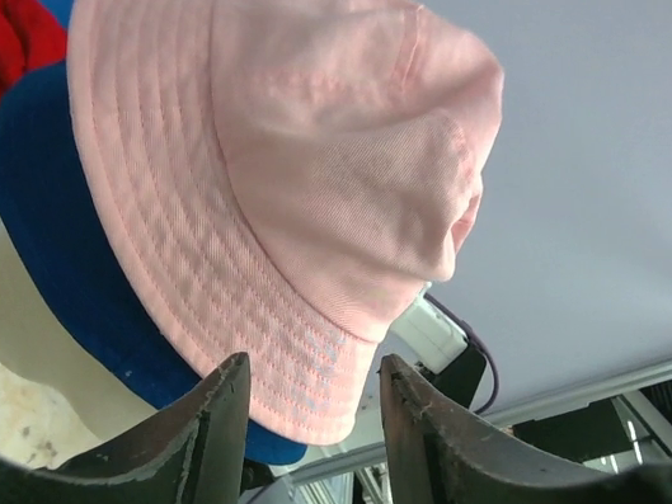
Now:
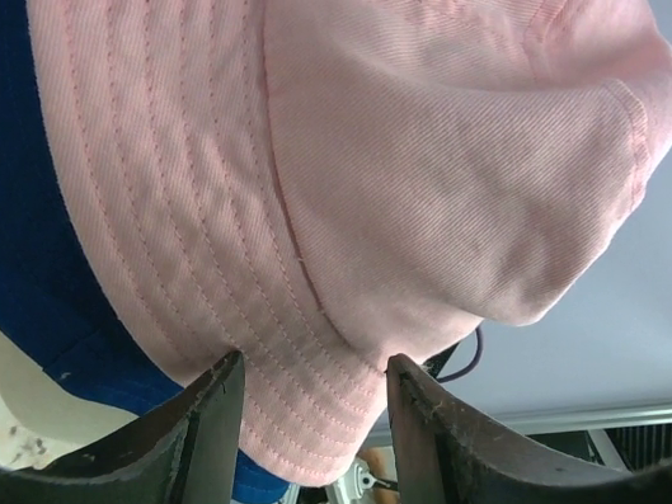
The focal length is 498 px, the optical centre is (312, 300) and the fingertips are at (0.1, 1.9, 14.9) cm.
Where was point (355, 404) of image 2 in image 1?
[343, 366]
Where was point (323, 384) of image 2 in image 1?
[318, 357]
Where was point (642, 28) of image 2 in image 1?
[481, 62]
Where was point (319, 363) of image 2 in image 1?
[309, 339]
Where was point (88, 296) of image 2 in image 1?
[136, 315]
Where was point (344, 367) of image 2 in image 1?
[328, 337]
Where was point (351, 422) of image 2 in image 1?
[344, 383]
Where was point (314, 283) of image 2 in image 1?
[284, 273]
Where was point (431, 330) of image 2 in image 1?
[376, 289]
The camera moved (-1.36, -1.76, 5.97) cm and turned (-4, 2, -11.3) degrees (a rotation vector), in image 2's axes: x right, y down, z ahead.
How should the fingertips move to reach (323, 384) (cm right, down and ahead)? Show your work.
Same point in image 1: (318, 357)
Lens distortion: small
Corrected for the turn = (318, 357) rotated by (4, -2, 11.3) degrees = (293, 321)
Parallax in y = 321 - 384 = -63 px
Pixels from centre = 321 - 300 = 21 px
Depth = (focal length * move down - pixels from centre * move ahead) / parallax = (498 * (-1.76) - 21 * 5.97) / (-63) = (-876.48 - 125.37) / (-63) = -1001.85 / (-63) = 15.9 cm
Right of the camera = (x - centre x) * depth / focal length = (323 - 312) * 15.9 / 498 = 0.4 cm
Down from the camera = (y - centre y) * depth / focal length = (384 - 300) * 15.9 / 498 = 2.7 cm
From the fingertips = (right, down, depth) - fingertips = (0.4, 2.7, 15.9) - (0.1, 1.9, 14.9) = (0.3, 0.8, 1.0) cm
Between the fingers? maybe
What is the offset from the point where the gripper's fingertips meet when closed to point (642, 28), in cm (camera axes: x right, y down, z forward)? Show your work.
Same point in image 1: (481, 62)
Lens distortion: small
Corrected for the turn = (481, 62) rotated by (4, -2, 11.3) degrees = (515, 59)
Parallax in x = 515 - 642 = -127 px
Pixels from centre = 515 - 312 = 203 px
Depth = (focal length * move right - pixels from centre * move ahead) / parallax = (498 * (-1.36) - 203 * 5.97) / (-127) = (-677.28 - 1211.91) / (-127) = -1889.19 / (-127) = 14.9 cm
Right of the camera ≈ 10.0 cm
Down from the camera ≈ -8.3 cm
From the fingertips = (right, down, depth) - fingertips = (10.0, -8.3, 14.9) - (0.1, 1.9, 14.9) = (9.9, -10.2, 0.0) cm
Between the fingers? no
